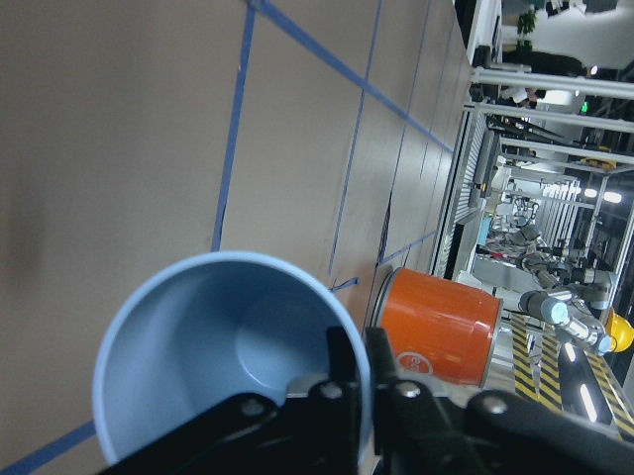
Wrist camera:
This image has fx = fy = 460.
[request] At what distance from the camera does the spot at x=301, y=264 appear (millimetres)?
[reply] about 457 mm
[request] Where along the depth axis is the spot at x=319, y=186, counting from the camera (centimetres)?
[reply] about 45.4 cm
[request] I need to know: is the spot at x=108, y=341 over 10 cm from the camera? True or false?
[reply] true
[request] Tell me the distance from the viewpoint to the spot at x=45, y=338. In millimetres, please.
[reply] about 204 mm
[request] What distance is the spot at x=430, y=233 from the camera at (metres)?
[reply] about 1.290 m
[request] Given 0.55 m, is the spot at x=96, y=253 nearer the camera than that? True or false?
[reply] true
